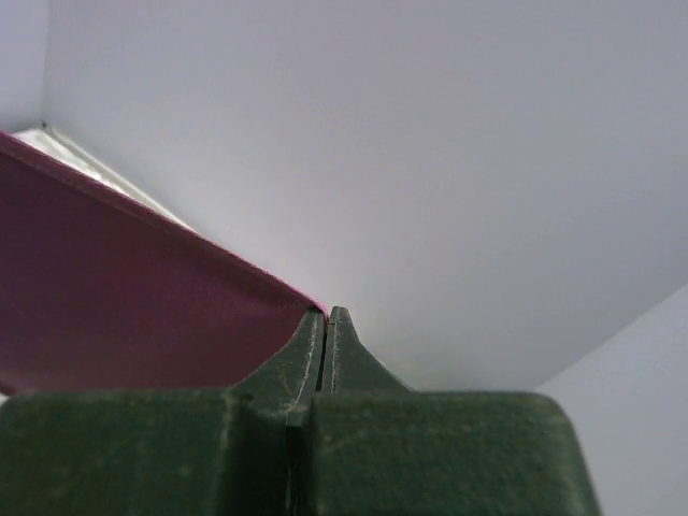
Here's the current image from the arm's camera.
Which one is closer to the lens, pixel (338, 252) or pixel (192, 375), in this image? Reply in plain English. Measured from the camera, the closer of pixel (338, 252) and pixel (192, 375) is pixel (192, 375).
If you stretched a string from pixel (213, 237) straight to pixel (338, 252), how long would it be? Reply in plain English. Between pixel (213, 237) and pixel (338, 252), the distance is 29.6 cm.
Depth reading at pixel (521, 196)? Reply in plain English. In this image, the depth of pixel (521, 196) is roughly 64.1 cm.
Distance of pixel (546, 94) from the lens? Reply in plain English. In camera coordinates, pixel (546, 94) has a depth of 56.7 cm.
Tell me the distance from the viewpoint to pixel (595, 442). Reply in plain English. Pixel (595, 442) has a depth from the camera of 57.4 cm.
Determine whether pixel (325, 210) is positioned at a distance of less than 40 cm from the camera. no
Estimate, in the real 3D scene, the distance from pixel (546, 94) to pixel (325, 210). Reply in plain English. Between pixel (546, 94) and pixel (325, 210), the distance is 40.3 cm.
How far is pixel (213, 237) from where the picture was taken? Reply in plain English. The z-distance from the camera to pixel (213, 237) is 92.4 cm.
